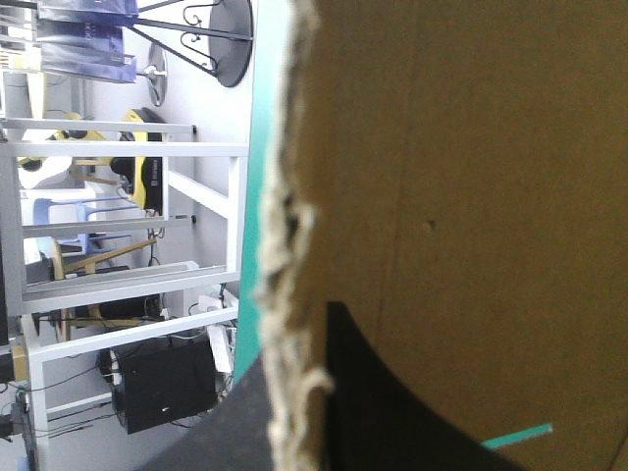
So how far away from us is the surface at (202,231) in this picture? Answer: ~2.99 metres.
So how far away from us is the surface at (32,257) in this picture? Answer: ~3.24 metres.
So how far away from us is the surface at (119,47) in this picture? Answer: ~2.15 metres.
